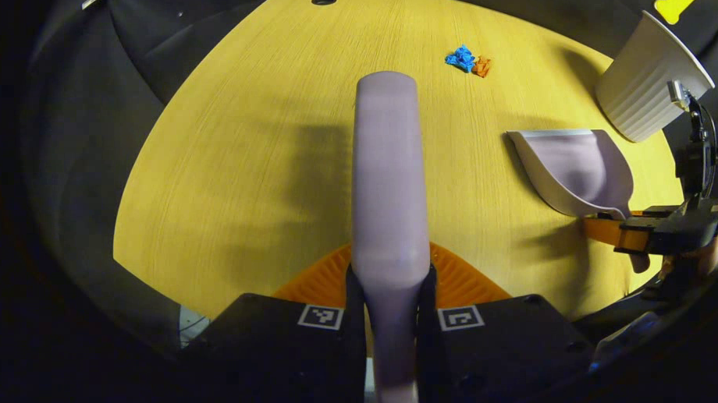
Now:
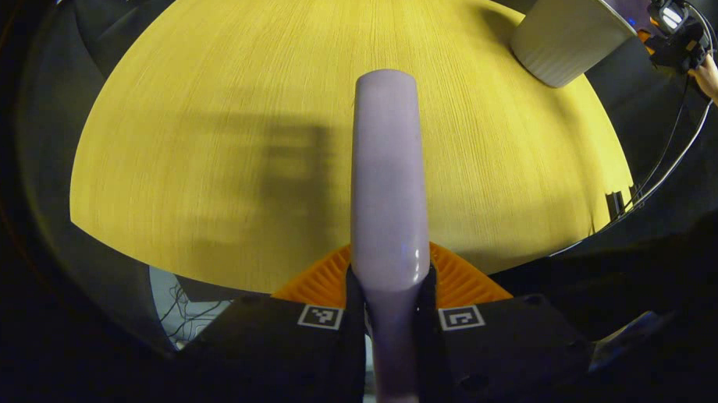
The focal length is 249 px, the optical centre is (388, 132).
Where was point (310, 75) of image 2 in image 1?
hidden
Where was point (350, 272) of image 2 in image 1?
on the gripper
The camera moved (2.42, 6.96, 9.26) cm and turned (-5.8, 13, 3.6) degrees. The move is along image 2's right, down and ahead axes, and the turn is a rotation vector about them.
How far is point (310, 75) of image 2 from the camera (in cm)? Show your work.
In image 1: hidden, so can't triangulate
Estimated depth ≈ 30.6 cm
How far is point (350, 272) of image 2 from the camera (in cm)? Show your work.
In image 1: it moves with the camera, so can't triangulate
Estimated depth ≈ 10.2 cm
